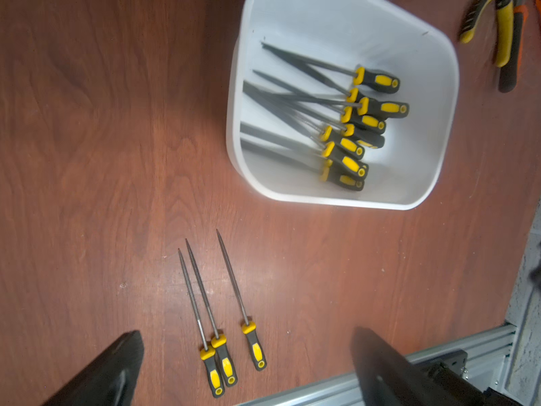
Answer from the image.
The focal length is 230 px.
Input: Point (x=227, y=117) — depth?
Output: About 8.4 inches.
Input: Give the depth of point (x=504, y=143) relative to the camera.
Output: About 17.9 inches.
Input: What's the z-distance of point (x=458, y=215) from the camera?
Output: About 17.0 inches.
Input: depth from camera for point (x=255, y=328)
Output: About 10.7 inches.
Input: need distance point (x=504, y=143) to point (x=255, y=328)
Output: About 20.8 inches.
Input: Report the point-to-point distance between point (x=65, y=249) and point (x=458, y=215).
Output: About 22.2 inches.
Input: Is point (x=65, y=249) or is point (x=473, y=282) the farther one from the camera?
Output: Point (x=473, y=282).
